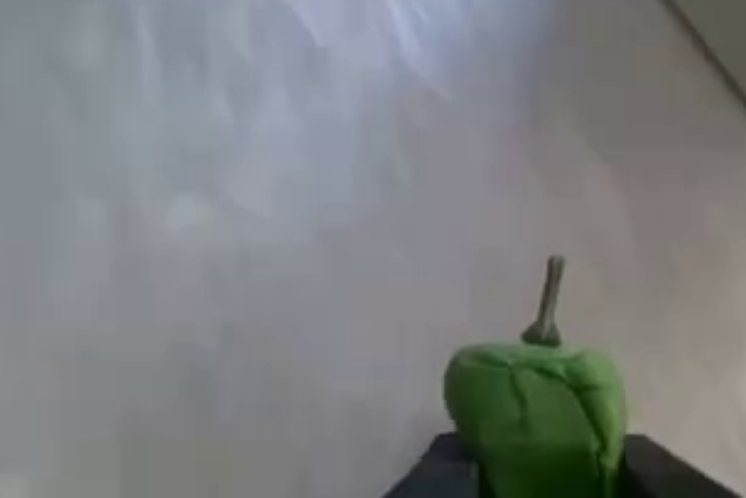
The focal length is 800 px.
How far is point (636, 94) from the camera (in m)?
0.182
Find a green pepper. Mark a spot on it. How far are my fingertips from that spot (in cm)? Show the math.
Where the fingertips would meet: pixel (560, 467), depth ≈ 10.9 cm
Green pepper: pixel (538, 467), depth ≈ 9.9 cm
Forward = object depth − fingertip depth = 9.9 − 10.9 = -1.0 cm
Right of the fingertips ≈ -0.4 cm
Down from the fingertips ≈ -0.2 cm
Straight-line distance = √(forward² + right² + down²) = √((-1.0)² + (-0.4)² + (-0.2)²) = 1.1 cm
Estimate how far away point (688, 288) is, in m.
0.152
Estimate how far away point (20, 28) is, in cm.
16.3
